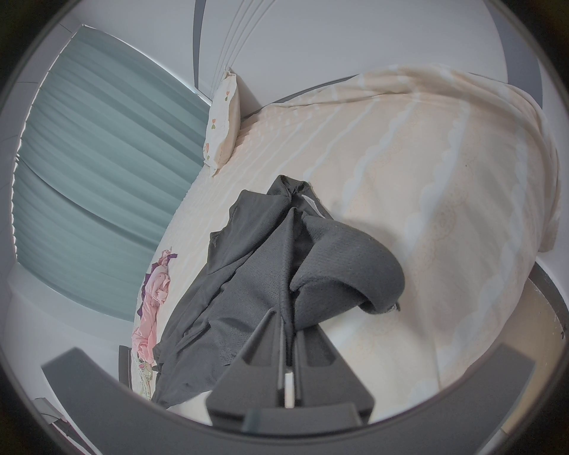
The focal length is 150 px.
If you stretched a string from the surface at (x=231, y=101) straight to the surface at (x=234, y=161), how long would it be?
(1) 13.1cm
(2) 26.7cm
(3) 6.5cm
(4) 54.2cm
2
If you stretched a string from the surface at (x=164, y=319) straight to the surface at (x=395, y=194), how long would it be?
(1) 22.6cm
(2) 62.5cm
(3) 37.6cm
2
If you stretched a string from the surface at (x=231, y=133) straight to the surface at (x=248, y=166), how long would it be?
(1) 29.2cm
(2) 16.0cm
1
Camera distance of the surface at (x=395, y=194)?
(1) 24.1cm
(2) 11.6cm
2
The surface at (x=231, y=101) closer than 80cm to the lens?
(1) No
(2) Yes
2
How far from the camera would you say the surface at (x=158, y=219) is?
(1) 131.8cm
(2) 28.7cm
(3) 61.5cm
1
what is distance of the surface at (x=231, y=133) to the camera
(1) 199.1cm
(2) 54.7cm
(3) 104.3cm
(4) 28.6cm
2
